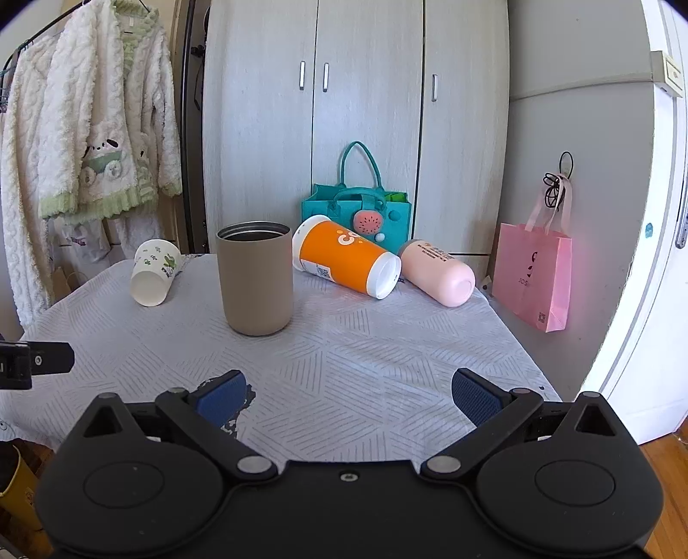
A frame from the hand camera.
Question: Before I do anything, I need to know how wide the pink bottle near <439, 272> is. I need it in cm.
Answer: 6.0 cm wide.

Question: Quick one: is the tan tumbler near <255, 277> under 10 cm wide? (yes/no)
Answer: yes

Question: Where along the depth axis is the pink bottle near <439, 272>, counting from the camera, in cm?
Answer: Roughly 37.8 cm.

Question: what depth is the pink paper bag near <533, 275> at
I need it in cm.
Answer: Close to 78.5 cm.

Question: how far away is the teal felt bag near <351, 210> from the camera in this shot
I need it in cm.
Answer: The teal felt bag near <351, 210> sits about 80.6 cm away.

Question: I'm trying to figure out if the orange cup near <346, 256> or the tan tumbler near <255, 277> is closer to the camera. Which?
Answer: The tan tumbler is nearer the lens.

